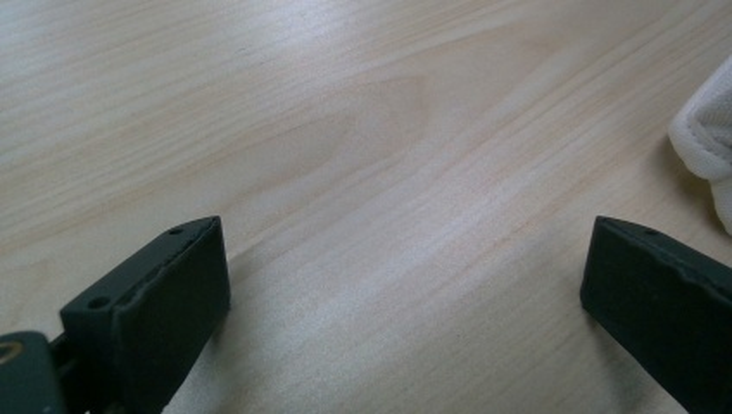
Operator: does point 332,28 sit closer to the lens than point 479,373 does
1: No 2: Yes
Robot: 1
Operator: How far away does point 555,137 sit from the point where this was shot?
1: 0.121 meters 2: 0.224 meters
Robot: 1
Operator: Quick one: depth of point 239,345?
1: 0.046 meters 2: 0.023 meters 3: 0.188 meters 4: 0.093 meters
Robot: 4
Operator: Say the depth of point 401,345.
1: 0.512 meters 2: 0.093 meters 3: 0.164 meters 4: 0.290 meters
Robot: 2
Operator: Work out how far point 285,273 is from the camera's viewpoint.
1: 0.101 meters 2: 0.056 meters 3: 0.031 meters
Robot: 1
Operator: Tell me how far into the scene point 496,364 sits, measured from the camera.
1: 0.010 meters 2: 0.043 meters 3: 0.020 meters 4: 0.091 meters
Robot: 4
